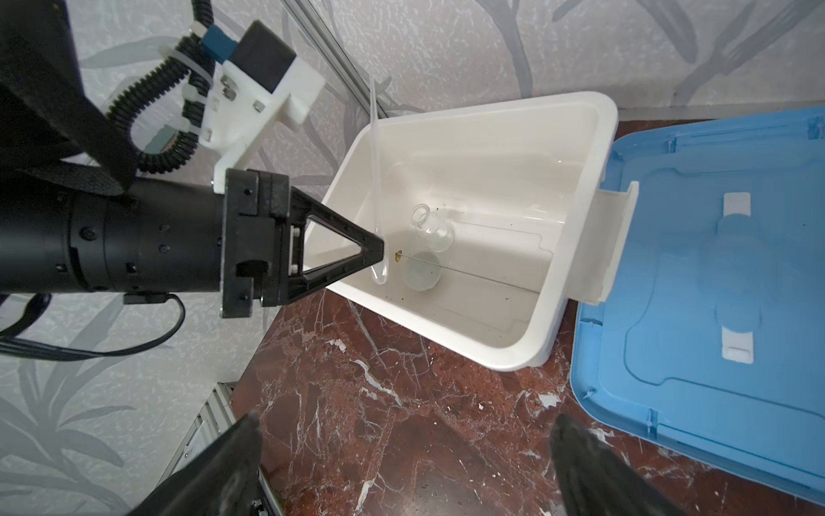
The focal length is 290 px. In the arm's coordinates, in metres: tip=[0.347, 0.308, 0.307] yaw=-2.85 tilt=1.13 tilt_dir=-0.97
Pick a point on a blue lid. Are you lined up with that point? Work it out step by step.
Blue lid: pixel (697, 370)
Where the gripper would land if lowered straight down: (549, 446)
Offset right in the picture ~ 0.142 m
Offset up in the picture ~ 0.053 m
Picture right, in the arm's axes = (cos(yaw), sin(yaw)) = (cos(-2.85), sin(-2.85)) = (-0.958, -0.287)
Picture up, in the arm's axes = (-sin(yaw), cos(yaw)) = (0.287, -0.958)
Move = offset right * picture right + offset up * picture up = 0.142 * (-0.958, -0.287) + 0.053 * (0.287, -0.958) = (-0.121, -0.092) m
Goal = tip + move = (0.347, 0.308) + (-0.121, -0.092) = (0.226, 0.216) m
Length of the move = sqrt((-0.121)**2 + (-0.092)**2) = 0.152 m
Lined up (within 0.02 m)? 0.152 >= 0.02, so no
